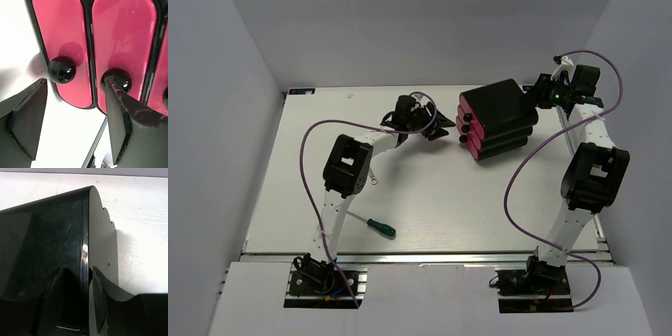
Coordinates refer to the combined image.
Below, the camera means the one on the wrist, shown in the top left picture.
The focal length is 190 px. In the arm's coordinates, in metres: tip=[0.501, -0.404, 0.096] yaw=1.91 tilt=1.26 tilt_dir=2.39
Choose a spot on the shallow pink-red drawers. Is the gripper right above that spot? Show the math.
Shallow pink-red drawers: at (124, 35)
Where the gripper would land: (7, 69)
Offset right in the picture ≈ 0.033 m
Offset up in the picture ≈ 0.032 m
Picture right, in the arm's axes = (cos(yaw), sin(yaw)) = (cos(1.91), sin(1.91)) = (-0.333, 0.943)
Picture up, in the arm's axes = (-sin(yaw), cos(yaw)) = (-0.943, -0.333)
Move = offset right × picture right + offset up × picture up = 0.033 × (-0.333, 0.943) + 0.032 × (-0.943, -0.333) = (-0.041, 0.020) m
Target = tip + move = (0.501, -0.404) + (-0.041, 0.020) = (0.460, -0.384) m
Distance to move = √((-0.041)² + 0.020²) = 0.046 m
Lined up (within 0.02 m)? 0.046 ≥ 0.02, so no
